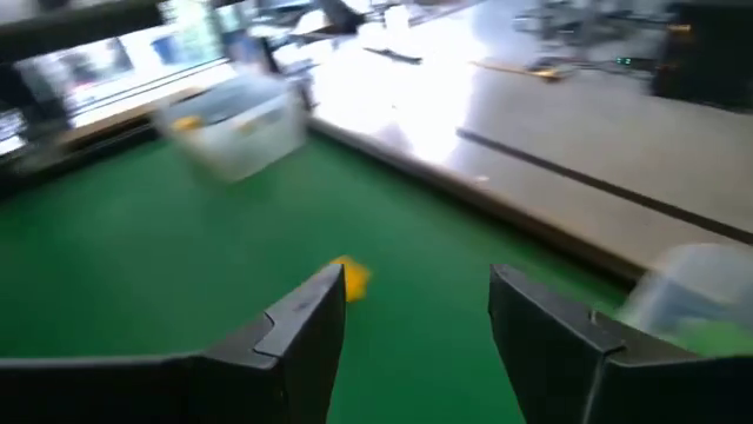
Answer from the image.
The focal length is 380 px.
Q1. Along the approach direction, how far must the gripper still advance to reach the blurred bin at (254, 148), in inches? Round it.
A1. Around 15 in

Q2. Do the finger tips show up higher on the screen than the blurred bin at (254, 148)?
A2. No

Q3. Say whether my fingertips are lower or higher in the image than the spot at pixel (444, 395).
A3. Higher

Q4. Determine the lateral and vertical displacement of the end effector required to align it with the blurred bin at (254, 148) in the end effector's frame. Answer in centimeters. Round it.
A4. Left by 18 cm, then down by 4 cm

